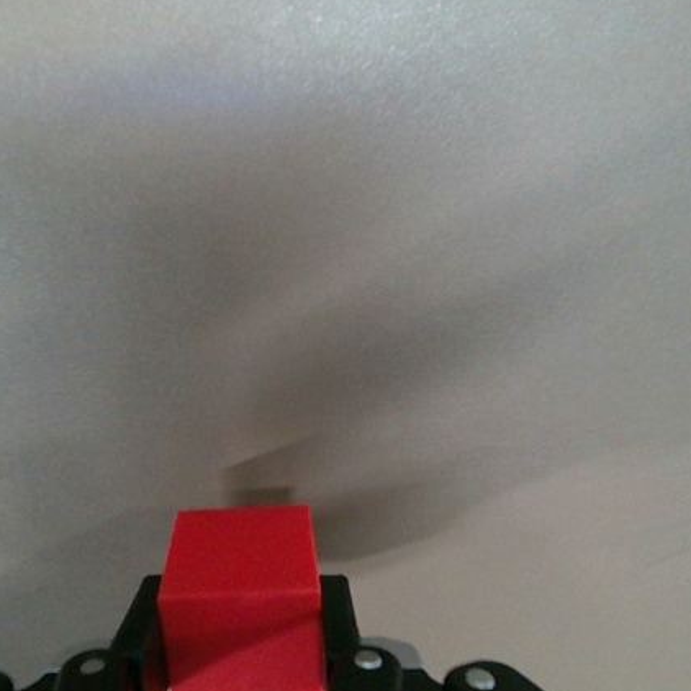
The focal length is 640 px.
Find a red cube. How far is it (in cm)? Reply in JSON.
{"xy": [241, 575], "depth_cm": 14.0}
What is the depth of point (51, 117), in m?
0.141
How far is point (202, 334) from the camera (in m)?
0.162
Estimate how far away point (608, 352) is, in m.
0.165
